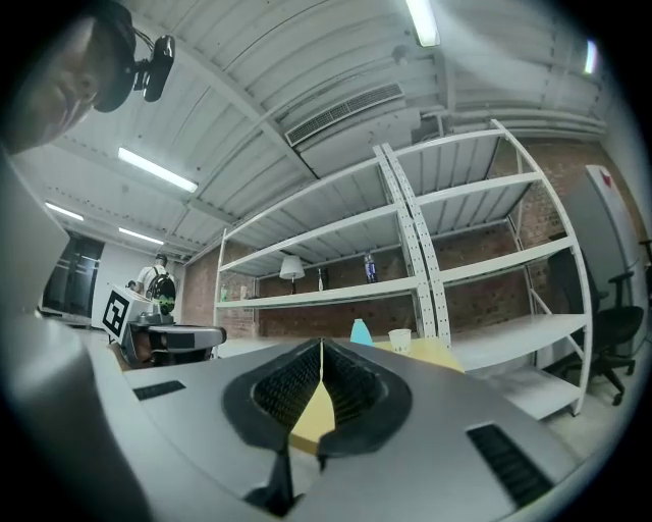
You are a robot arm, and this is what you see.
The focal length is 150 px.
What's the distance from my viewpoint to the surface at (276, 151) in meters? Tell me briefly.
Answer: Roughly 1.72 meters.
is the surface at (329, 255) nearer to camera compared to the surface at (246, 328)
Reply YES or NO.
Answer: YES
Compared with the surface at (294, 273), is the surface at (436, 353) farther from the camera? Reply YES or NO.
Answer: NO
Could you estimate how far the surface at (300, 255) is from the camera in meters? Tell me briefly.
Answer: I'd estimate 1.40 meters.
